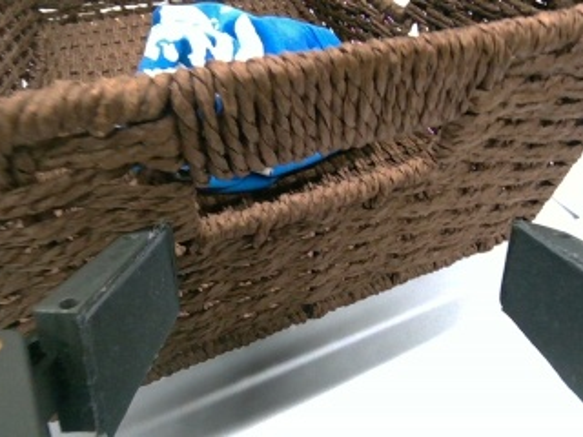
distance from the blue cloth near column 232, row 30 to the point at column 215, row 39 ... 0.02 m
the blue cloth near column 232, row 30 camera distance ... 0.20 m
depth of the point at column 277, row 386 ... 0.17 m
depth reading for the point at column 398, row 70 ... 0.09 m
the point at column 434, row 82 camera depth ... 0.10 m
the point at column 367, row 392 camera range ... 0.16 m
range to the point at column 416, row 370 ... 0.17 m
